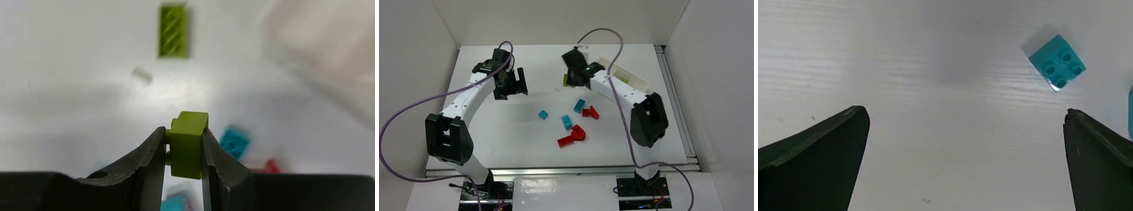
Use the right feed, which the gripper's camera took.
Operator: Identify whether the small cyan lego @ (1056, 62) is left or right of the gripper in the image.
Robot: right
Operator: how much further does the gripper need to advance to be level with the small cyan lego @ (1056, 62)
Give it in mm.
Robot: 102
